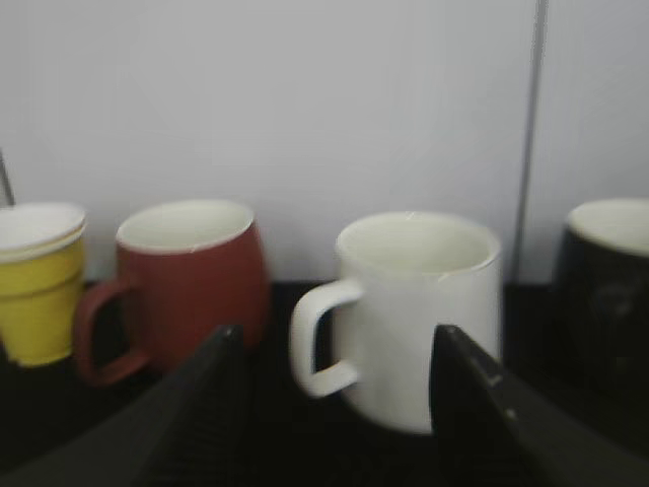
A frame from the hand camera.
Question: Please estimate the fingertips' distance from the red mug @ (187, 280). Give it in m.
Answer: Around 0.163 metres.

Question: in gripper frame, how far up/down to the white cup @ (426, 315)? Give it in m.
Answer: Down: 0.038 metres.

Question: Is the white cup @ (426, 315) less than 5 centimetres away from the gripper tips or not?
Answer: No.

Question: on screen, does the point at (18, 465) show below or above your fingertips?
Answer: Below.

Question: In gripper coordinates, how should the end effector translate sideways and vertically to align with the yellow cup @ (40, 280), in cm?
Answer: Left: 16.6 centimetres, then down: 5.6 centimetres.

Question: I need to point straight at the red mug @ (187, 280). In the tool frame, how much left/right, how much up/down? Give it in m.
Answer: Left: 0.076 metres, then down: 0.045 metres.

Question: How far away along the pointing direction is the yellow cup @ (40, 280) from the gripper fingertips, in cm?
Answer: Around 15.7 centimetres.

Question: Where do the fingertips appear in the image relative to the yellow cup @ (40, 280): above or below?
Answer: Below.

